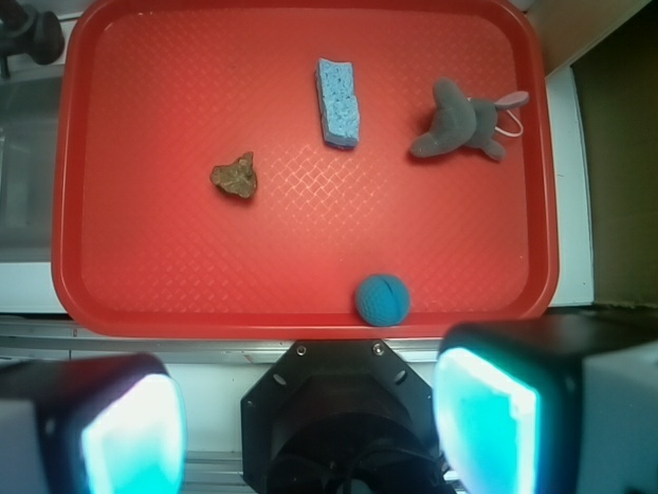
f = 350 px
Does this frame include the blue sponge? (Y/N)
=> Y
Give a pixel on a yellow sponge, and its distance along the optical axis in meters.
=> no yellow sponge in this image
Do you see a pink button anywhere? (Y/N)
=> N
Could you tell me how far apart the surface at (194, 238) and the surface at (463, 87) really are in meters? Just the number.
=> 0.265
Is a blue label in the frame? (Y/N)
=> N
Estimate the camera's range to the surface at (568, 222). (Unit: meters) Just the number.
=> 0.311
